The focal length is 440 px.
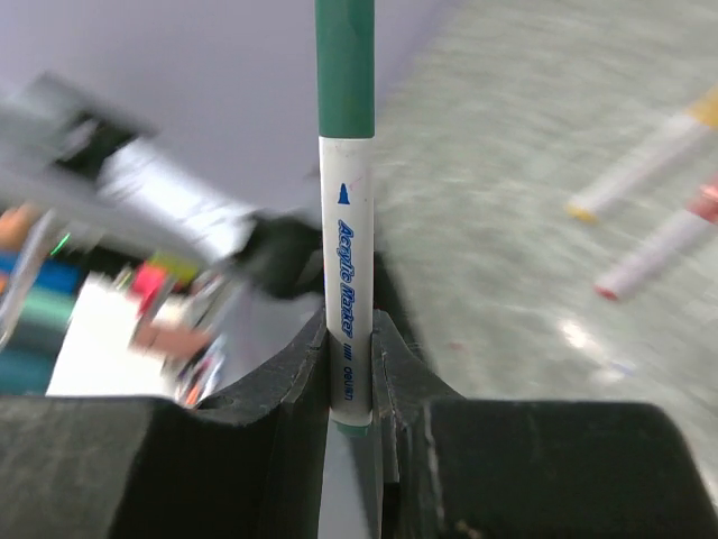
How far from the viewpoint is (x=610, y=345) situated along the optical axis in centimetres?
27.8

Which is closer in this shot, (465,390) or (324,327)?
(324,327)

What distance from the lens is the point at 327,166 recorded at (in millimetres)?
100

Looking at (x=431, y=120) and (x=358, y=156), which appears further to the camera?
(x=431, y=120)

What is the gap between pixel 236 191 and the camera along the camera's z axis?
0.729 m

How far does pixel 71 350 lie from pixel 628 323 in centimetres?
274.3

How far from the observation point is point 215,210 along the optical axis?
44.3 cm

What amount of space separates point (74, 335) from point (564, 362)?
9.078 ft

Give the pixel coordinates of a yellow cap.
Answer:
(707, 109)

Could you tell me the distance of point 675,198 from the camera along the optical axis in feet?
0.912

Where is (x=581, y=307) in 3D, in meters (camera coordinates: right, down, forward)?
(0.148, 0.028, 0.302)

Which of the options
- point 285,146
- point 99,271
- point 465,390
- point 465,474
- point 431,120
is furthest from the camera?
point 99,271

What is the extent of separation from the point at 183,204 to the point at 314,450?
0.414 meters

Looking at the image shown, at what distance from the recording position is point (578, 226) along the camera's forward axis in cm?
32.6

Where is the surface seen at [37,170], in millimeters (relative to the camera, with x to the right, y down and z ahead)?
(-468, -138, 618)

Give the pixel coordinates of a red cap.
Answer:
[706, 203]

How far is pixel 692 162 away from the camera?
0.277 metres

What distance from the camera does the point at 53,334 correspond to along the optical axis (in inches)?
94.06

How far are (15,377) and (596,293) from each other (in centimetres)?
265.5

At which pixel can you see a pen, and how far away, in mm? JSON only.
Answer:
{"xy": [346, 282], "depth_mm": 112}
